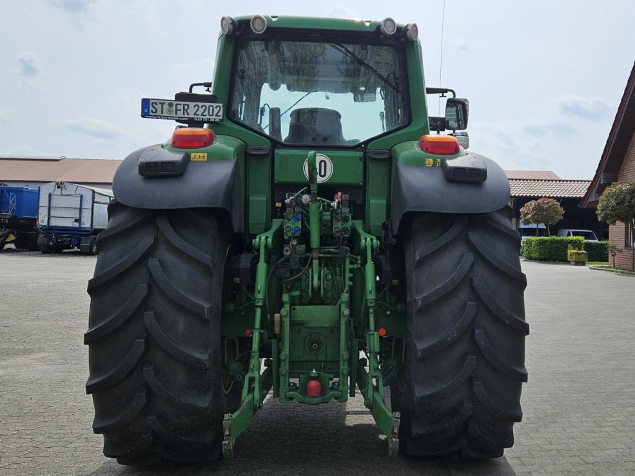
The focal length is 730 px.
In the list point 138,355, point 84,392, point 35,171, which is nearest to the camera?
point 138,355

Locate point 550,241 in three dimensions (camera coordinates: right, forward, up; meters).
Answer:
(10.12, 30.85, -0.17)

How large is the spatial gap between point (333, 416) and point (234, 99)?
2.19 metres

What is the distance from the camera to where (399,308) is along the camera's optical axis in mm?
3766

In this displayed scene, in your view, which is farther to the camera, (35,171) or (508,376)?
(35,171)

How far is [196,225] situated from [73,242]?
28733mm

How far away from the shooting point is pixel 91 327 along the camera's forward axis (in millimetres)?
3378

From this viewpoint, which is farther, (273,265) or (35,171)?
(35,171)

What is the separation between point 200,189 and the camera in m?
3.47

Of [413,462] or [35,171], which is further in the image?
[35,171]

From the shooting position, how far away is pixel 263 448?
164 inches

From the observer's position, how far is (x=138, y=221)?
3503 mm

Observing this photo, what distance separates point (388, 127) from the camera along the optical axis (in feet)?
13.8

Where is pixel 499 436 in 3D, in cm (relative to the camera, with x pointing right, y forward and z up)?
(87, 343, -95)

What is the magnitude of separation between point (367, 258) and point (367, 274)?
101 millimetres

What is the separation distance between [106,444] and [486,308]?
6.18 feet

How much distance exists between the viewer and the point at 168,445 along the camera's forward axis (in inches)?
136

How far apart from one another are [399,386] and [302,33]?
2.05 meters

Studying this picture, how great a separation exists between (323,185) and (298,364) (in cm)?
100

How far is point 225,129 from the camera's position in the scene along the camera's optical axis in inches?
162

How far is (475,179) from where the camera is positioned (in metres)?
3.52

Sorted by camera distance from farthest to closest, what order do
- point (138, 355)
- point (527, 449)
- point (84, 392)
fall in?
point (84, 392) → point (527, 449) → point (138, 355)

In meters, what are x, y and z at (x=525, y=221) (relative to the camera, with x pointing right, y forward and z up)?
(9.98, 34.19, 0.80)
